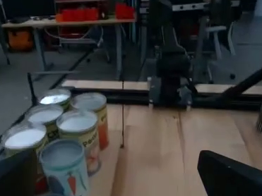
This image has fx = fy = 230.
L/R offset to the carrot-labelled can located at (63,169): 6.3 cm left.
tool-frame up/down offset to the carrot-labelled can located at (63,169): 10.9 cm down.
